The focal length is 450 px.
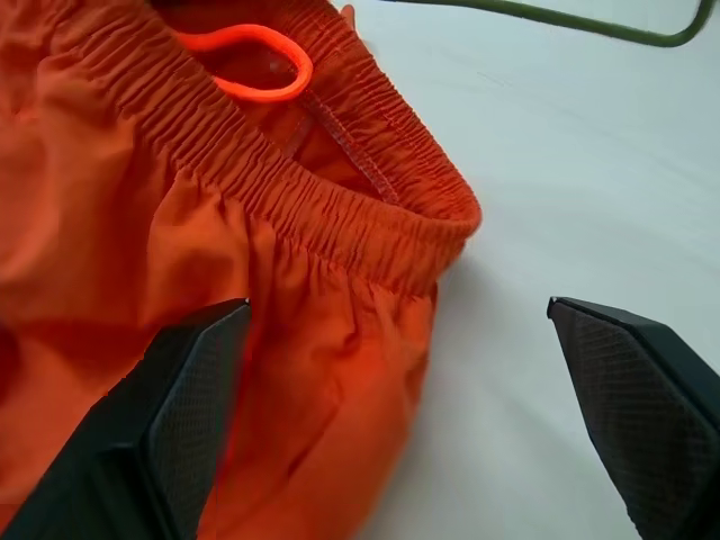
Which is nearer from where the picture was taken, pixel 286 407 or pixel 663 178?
pixel 286 407

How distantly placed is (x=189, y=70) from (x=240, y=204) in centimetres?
3.5

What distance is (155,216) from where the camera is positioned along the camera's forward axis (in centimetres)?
10.5

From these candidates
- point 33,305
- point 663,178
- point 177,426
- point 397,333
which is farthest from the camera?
point 663,178

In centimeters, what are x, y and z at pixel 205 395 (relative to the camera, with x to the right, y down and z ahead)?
(-2.6, 2.1, 7.4)

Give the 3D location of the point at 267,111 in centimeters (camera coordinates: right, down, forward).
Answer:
(-2.9, -5.1, 14.0)

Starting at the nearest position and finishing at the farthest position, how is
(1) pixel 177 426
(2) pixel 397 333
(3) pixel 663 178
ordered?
(1) pixel 177 426 → (2) pixel 397 333 → (3) pixel 663 178

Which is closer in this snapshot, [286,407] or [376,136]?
[286,407]

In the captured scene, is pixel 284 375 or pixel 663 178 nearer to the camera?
pixel 284 375

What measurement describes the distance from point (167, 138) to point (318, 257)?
49 mm

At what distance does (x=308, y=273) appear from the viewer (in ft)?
0.409

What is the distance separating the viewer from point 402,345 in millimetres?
126

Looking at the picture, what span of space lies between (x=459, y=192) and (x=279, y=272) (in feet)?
0.239

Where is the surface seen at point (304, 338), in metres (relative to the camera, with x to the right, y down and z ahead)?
(-0.015, 0.019, 0.122)

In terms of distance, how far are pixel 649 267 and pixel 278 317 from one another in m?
0.179

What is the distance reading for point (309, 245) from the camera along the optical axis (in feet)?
0.407

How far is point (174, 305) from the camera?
0.103 meters

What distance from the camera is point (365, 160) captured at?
0.158 metres

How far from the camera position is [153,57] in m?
0.104

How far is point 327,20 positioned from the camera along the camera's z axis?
0.146 m

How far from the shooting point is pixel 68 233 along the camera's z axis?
0.302ft

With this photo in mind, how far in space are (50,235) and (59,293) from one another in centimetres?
1.2

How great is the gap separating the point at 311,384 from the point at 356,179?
7.5 centimetres
